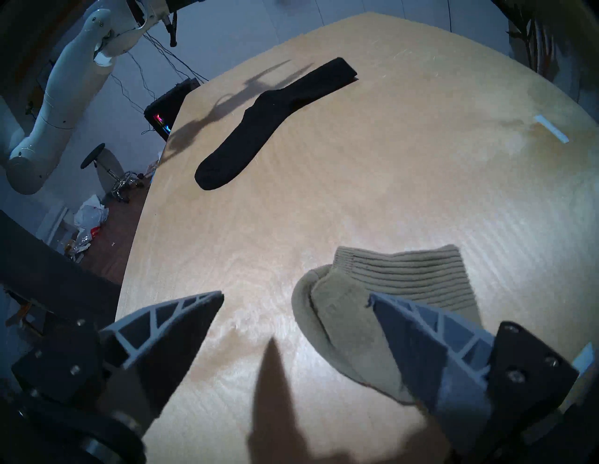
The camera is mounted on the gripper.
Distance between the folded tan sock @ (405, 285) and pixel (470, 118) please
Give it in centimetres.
19.1 centimetres.
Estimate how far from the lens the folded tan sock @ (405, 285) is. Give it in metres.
0.133 metres.
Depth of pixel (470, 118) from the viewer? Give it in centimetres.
19.7 centimetres.
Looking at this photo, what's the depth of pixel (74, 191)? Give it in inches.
81.8 inches.
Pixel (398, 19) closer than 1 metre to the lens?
Yes.
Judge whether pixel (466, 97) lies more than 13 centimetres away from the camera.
Yes.
